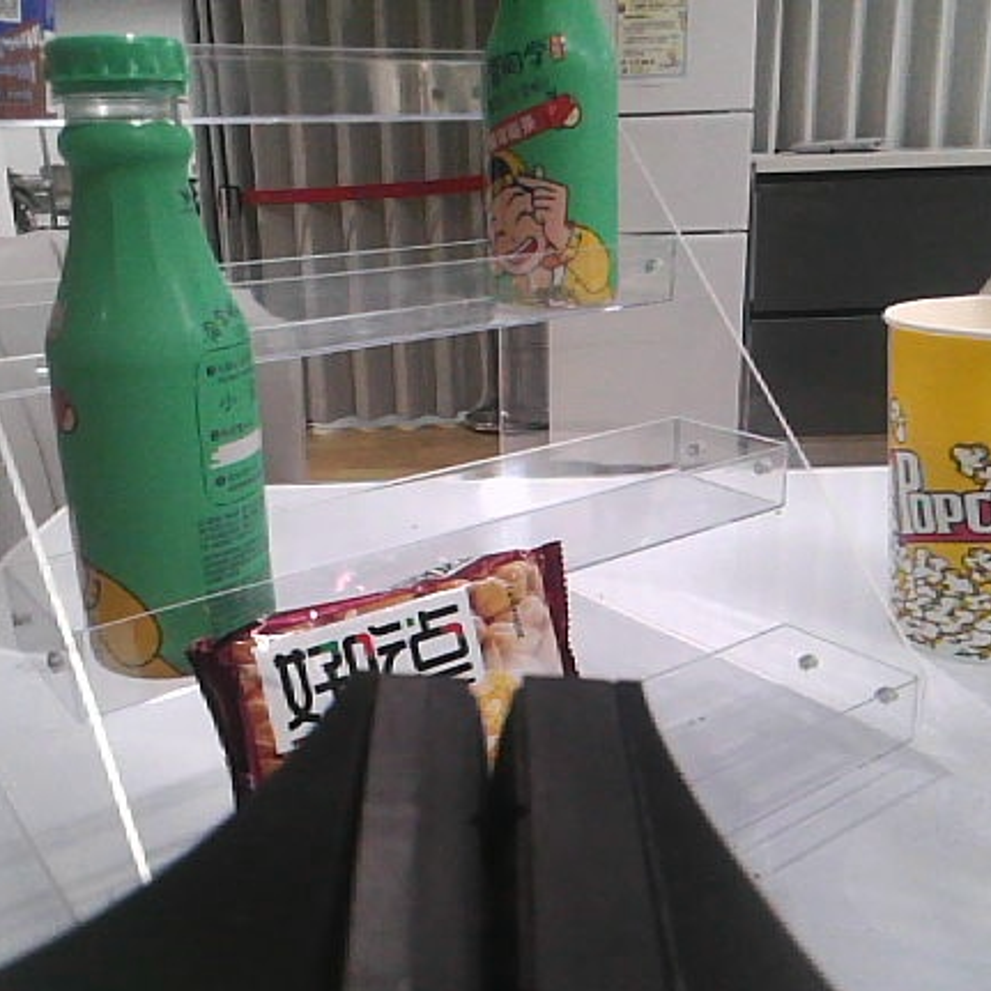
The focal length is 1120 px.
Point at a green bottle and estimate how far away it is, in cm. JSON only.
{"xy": [152, 392], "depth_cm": 35.5}
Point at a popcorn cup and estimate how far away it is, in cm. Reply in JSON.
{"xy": [978, 484], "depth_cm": 56.2}
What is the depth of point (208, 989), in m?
0.07
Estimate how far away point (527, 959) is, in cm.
7.1
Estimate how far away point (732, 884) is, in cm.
8.2
